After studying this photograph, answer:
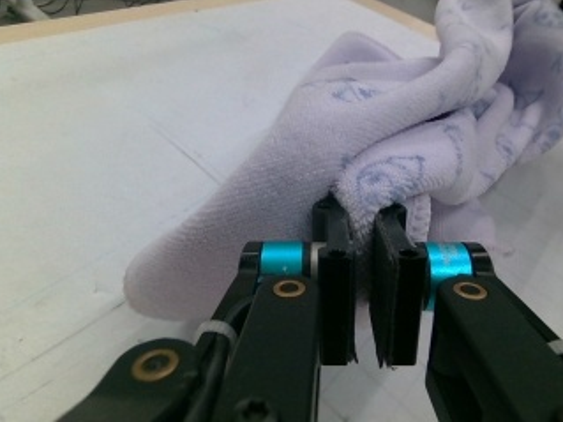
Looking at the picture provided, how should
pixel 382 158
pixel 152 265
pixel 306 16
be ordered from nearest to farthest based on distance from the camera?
pixel 382 158 < pixel 152 265 < pixel 306 16

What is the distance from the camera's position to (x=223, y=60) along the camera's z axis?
1.000 feet

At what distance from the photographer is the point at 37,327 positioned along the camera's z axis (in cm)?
14.7

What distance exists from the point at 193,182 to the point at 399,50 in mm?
281

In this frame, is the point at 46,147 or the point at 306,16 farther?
the point at 306,16

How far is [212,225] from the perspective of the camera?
0.111 meters

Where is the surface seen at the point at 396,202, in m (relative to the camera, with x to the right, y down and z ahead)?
(0.030, -0.002, 0.097)

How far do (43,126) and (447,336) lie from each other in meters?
0.237

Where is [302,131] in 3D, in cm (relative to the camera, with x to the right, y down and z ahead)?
(0.6, -2.1, 10.1)

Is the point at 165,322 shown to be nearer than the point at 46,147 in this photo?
Yes

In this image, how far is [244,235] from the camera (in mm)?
113

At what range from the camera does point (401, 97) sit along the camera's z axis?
10.9 centimetres

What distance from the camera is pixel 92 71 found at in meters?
0.270

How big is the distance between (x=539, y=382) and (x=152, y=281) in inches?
4.27

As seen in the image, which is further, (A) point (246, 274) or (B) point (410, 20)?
(B) point (410, 20)

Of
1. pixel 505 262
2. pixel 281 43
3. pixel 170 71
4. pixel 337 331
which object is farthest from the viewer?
pixel 281 43

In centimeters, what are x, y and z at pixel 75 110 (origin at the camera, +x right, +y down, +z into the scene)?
(-12.2, -6.0, 23.8)

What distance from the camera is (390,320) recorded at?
0.078 m

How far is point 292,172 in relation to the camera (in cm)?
10.1

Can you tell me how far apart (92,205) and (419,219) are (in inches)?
6.09

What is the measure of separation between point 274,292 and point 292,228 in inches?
1.68

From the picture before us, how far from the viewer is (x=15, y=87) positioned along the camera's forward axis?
0.246 meters

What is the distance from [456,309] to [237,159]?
0.176 m
